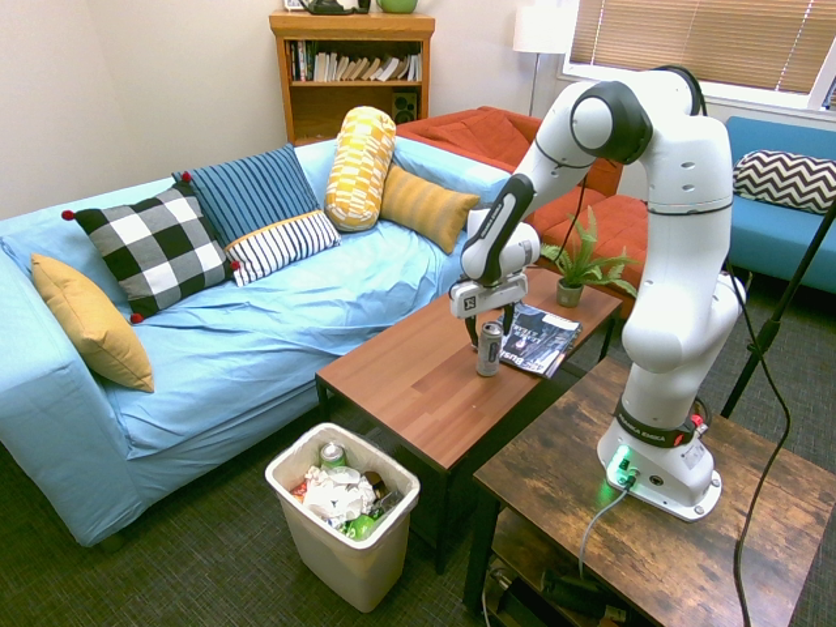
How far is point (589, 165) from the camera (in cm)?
87.6
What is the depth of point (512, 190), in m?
0.916
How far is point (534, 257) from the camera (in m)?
1.082
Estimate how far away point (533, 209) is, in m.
0.928
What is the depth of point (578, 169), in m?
0.871
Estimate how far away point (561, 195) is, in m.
0.921
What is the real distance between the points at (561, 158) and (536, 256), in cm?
26.4
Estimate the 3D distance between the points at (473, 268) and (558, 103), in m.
0.338
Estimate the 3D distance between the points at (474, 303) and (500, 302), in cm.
7.3
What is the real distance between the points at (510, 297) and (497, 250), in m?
0.279
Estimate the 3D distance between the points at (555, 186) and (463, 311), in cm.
39.7
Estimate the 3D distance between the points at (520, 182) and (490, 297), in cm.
36.8
